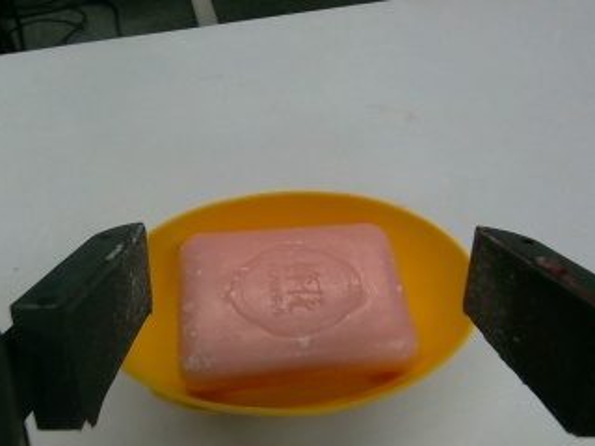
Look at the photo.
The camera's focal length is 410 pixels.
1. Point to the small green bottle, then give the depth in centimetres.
No small green bottle in view, so I can't say.
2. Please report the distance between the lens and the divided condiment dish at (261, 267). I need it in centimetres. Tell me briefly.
I don't see the divided condiment dish anywhere in the frame.
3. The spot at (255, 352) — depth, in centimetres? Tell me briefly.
The spot at (255, 352) is at a depth of 12.2 cm.
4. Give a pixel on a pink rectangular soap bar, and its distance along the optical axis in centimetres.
(296, 298), 13.2 cm
